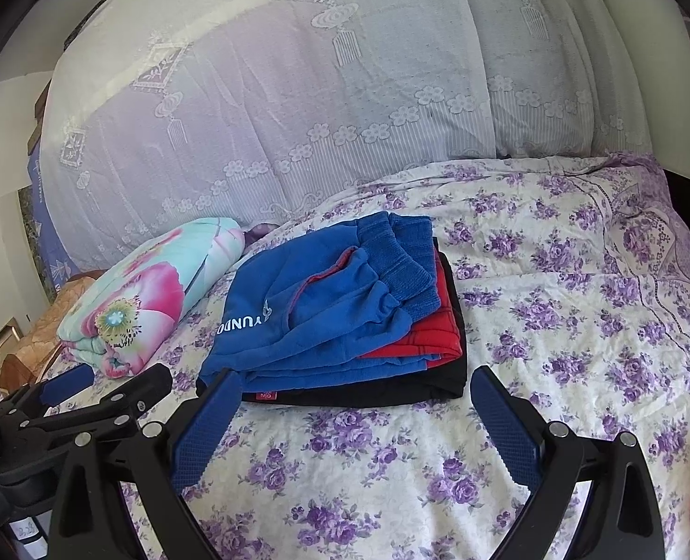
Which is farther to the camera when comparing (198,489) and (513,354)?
(513,354)

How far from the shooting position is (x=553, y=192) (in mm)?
379

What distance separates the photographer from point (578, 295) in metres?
0.30

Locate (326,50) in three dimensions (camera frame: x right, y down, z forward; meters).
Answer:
(-0.042, -0.454, 0.431)

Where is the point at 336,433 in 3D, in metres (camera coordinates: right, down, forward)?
(-0.009, 0.140, 0.236)

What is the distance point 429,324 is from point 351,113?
17.24 inches

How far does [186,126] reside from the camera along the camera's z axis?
547mm

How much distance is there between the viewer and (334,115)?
492 millimetres

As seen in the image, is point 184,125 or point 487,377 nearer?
point 487,377

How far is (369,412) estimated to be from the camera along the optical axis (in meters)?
0.25

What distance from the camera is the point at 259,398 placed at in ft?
0.83

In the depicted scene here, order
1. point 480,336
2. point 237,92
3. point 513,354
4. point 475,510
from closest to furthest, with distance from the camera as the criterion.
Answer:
point 475,510 → point 513,354 → point 480,336 → point 237,92

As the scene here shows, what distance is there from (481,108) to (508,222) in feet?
0.73

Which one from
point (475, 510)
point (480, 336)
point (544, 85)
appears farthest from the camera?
point (544, 85)

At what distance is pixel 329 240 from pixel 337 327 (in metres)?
0.10

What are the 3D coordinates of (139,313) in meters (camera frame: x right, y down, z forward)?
(-0.334, 0.051, 0.376)

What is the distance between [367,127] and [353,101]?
61 millimetres

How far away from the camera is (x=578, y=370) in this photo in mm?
212

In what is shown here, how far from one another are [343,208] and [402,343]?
36.1 cm

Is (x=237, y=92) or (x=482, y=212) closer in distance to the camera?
(x=482, y=212)

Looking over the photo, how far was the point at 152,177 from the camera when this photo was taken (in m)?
0.62

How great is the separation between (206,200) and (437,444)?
0.69m

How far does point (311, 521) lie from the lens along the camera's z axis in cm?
16.1
